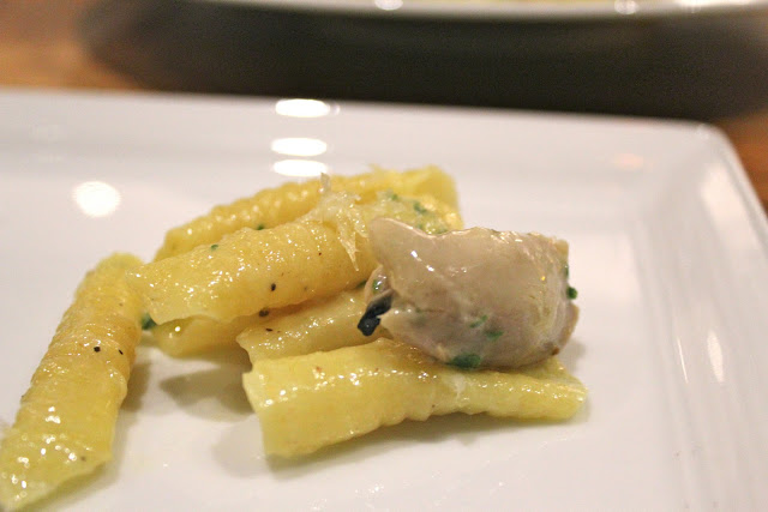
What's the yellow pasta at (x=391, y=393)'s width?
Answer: 1.2 cm.
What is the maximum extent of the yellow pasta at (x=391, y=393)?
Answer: 4.8 cm.
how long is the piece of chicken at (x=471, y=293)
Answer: 3.1 cm.
